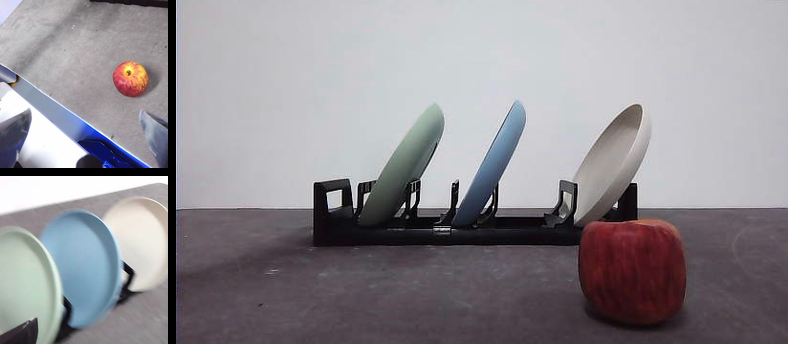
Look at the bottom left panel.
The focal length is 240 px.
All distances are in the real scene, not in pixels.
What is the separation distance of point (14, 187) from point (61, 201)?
0.166 metres

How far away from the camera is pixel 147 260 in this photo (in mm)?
517

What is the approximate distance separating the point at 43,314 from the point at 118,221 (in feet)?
1.003

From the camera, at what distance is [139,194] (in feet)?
3.111

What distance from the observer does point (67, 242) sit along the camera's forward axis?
486 millimetres

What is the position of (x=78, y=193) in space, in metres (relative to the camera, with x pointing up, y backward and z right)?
(0.226, -0.859, -0.015)

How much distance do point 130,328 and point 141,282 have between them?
0.330 feet

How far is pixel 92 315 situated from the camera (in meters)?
0.418

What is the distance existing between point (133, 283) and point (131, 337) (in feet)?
0.389

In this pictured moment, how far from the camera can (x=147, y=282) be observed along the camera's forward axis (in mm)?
500

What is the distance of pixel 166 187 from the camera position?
40.62 inches

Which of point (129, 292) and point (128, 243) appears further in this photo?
point (128, 243)

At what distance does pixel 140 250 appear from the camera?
0.533 m

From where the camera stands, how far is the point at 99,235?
16.68 inches

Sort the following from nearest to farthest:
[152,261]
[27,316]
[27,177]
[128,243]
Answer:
1. [27,316]
2. [152,261]
3. [128,243]
4. [27,177]

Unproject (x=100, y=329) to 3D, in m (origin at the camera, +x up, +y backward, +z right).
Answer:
(-0.136, -0.466, 0.032)

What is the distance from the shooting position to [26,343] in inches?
4.65

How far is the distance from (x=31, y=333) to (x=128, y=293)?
408 millimetres

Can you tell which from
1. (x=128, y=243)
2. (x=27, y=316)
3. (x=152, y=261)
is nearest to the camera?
(x=27, y=316)

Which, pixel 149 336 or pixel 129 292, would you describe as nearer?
pixel 149 336

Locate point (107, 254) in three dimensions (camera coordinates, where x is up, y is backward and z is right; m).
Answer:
(0.010, -0.410, 0.040)

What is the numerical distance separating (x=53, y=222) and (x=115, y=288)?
0.191m

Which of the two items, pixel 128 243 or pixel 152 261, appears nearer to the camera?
pixel 152 261
